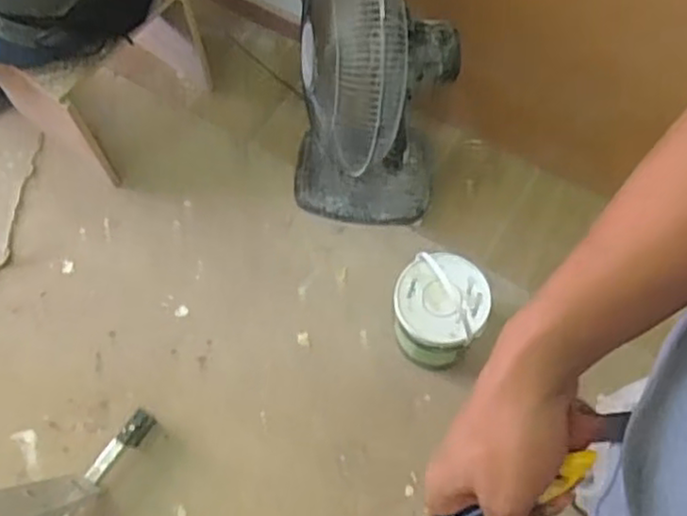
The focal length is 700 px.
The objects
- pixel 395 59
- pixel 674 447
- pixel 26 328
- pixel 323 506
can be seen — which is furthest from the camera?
pixel 26 328

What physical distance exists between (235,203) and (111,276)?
321mm

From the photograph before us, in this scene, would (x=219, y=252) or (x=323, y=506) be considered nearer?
(x=323, y=506)

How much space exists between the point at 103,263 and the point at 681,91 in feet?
4.093

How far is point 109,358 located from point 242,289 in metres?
0.314

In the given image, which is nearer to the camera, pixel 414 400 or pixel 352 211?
pixel 414 400

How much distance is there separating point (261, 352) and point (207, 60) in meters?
0.733

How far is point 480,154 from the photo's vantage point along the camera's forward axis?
1.583m

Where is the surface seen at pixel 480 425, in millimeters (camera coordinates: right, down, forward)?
(76, 92, 383)

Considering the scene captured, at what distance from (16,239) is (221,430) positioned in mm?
666

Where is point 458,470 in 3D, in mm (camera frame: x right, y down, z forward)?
(65, 121, 396)

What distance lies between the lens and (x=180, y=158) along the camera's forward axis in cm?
164.2

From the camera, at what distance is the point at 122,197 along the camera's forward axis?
5.240 ft

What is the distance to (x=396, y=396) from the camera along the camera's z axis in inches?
55.83

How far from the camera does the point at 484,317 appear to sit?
4.154 feet

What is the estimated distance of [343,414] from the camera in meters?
1.409

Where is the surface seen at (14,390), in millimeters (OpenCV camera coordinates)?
(-692, 279, 1462)

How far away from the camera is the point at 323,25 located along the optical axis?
118.4 centimetres

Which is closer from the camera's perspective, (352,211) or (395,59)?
(395,59)

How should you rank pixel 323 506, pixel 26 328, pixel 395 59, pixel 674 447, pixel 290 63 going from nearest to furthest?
pixel 674 447 < pixel 395 59 < pixel 323 506 < pixel 26 328 < pixel 290 63

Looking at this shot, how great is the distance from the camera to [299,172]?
159.9 cm

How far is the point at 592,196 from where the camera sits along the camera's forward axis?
1.583 meters

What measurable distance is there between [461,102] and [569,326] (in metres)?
1.124
